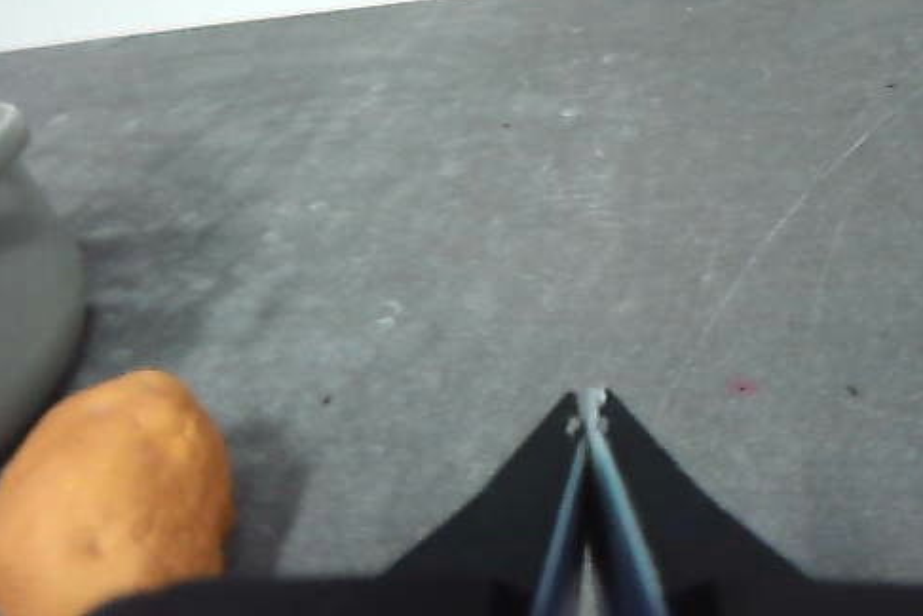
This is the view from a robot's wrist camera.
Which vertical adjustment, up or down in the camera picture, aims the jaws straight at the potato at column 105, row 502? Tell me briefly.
Camera frame says down.
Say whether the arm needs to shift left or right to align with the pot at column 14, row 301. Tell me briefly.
Left!
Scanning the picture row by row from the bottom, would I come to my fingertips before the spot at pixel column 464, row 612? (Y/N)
N.
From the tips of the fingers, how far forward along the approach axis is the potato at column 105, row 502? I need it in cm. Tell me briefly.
Estimated 7.7cm.
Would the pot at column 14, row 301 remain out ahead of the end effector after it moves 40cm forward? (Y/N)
N
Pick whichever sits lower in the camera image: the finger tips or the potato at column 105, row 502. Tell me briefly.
In the camera image, the potato at column 105, row 502 appears lower than the finger tips.
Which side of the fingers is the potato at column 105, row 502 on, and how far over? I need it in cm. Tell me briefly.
About 13.1cm left, I think.
